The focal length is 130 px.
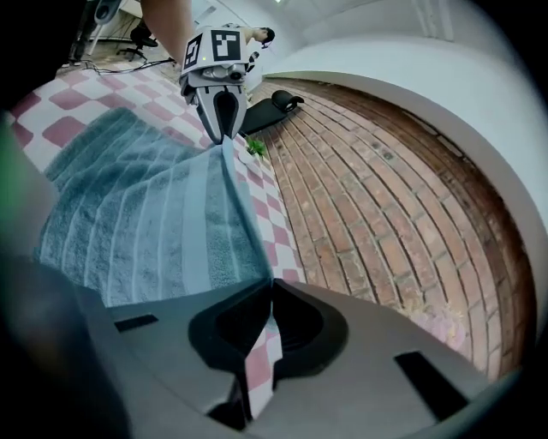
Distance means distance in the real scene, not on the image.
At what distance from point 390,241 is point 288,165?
53.8 centimetres

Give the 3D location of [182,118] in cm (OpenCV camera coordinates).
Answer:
(-25.6, -27.2, 25.9)

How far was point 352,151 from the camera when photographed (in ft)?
1.431

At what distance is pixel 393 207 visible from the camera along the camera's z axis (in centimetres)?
29.6

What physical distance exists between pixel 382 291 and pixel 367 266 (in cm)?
7.9

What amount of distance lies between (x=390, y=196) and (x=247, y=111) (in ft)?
3.696

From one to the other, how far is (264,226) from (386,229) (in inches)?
13.56

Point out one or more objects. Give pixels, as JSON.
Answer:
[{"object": "towel", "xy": [145, 206]}]

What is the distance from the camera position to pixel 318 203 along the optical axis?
1.488 ft

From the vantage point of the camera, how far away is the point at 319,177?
19.28 inches

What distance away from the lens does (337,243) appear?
14.40 inches

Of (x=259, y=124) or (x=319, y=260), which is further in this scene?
(x=259, y=124)

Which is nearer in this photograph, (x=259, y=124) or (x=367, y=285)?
(x=367, y=285)

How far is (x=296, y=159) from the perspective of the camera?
60.9cm

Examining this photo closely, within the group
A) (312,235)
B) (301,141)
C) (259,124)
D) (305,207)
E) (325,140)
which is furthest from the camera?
(259,124)

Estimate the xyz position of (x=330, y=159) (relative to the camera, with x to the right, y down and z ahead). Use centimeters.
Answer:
(22.9, -23.7, 48.7)

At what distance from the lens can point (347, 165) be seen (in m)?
0.431

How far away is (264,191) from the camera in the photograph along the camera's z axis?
452 mm
